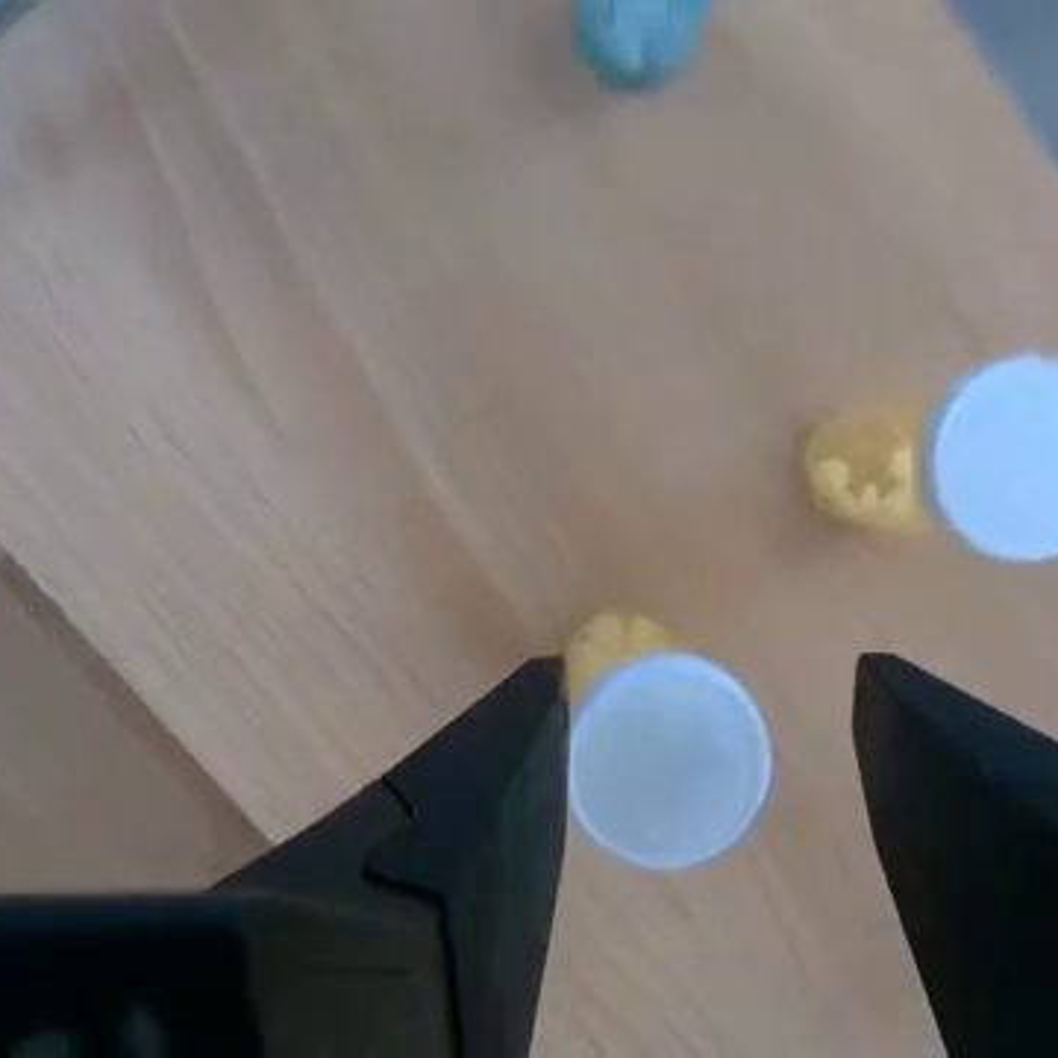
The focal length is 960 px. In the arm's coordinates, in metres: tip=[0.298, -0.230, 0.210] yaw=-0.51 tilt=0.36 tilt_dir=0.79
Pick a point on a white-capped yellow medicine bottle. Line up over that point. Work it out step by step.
White-capped yellow medicine bottle: pixel (662, 747)
Going straight down, the gripper lands at: (717, 679)
Error right in the image ~ -0.007 m
Error up in the image ~ -0.008 m
Image right, in the arm's axes = (cos(yaw), sin(yaw)) = (cos(-0.51), sin(-0.51)) = (0.873, -0.488)
Image up, in the arm's axes = (-sin(yaw), cos(yaw)) = (0.488, 0.873)
Move = error right * image right + error up * image up = -0.007 * (0.873, -0.488) + (-0.008) * (0.488, 0.873) = (-0.010, -0.004) m
New position = tip + move = (0.298, -0.230) + (-0.010, -0.004) = (0.288, -0.234) m
Length of the move = sqrt((-0.010)**2 + (-0.004)**2) = 0.011 m
Lined up before the move (within 0.02 m)? 0.011 < 0.02, so yes
